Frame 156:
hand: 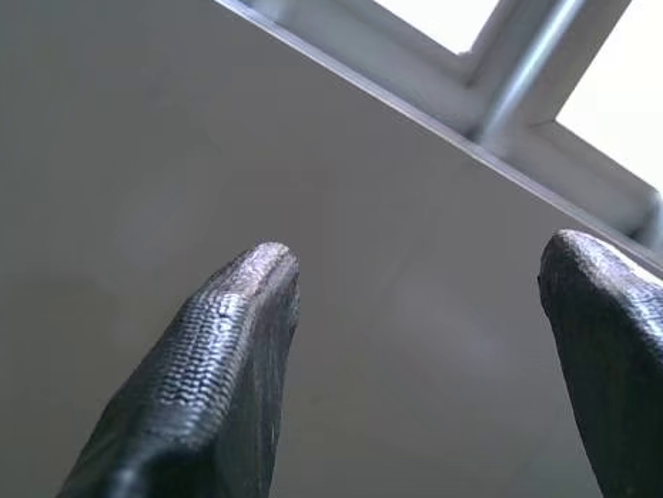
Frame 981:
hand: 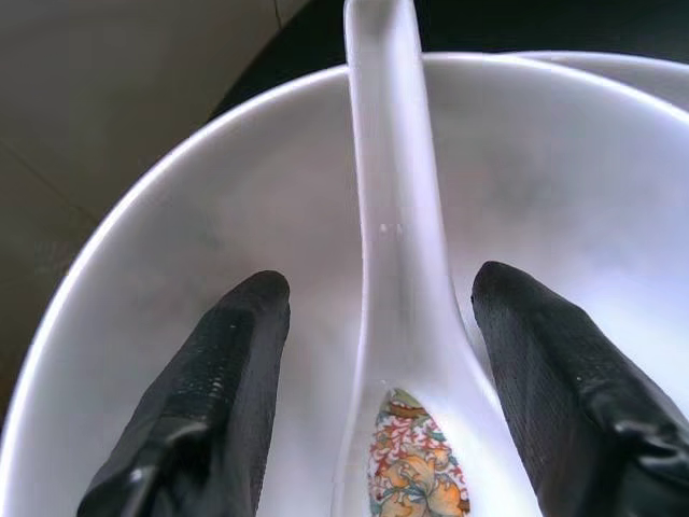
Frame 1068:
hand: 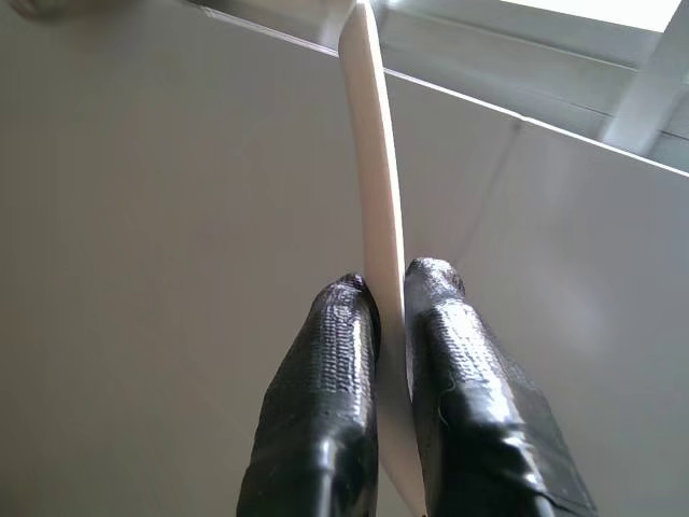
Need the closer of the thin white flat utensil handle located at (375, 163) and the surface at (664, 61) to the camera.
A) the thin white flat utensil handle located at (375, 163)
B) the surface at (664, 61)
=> A) the thin white flat utensil handle located at (375, 163)
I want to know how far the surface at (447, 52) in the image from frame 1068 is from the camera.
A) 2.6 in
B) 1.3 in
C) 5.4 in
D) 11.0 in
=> D) 11.0 in
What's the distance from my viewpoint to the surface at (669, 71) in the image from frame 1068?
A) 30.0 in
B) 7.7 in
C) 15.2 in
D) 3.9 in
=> B) 7.7 in
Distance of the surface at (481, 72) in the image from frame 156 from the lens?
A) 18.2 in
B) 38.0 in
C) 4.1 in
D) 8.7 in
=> A) 18.2 in
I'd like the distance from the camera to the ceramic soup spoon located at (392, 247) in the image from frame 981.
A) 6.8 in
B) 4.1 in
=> B) 4.1 in
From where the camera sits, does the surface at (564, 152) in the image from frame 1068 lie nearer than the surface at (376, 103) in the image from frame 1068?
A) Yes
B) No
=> B) No
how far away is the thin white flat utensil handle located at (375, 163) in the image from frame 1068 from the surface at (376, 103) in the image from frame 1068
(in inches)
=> 0.5 in
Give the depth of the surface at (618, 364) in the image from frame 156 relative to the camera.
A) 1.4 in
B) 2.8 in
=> B) 2.8 in
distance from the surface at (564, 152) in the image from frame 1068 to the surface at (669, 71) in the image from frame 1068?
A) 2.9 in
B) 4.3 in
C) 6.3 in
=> A) 2.9 in
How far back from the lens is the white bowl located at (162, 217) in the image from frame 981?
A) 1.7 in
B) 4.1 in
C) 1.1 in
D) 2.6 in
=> B) 4.1 in
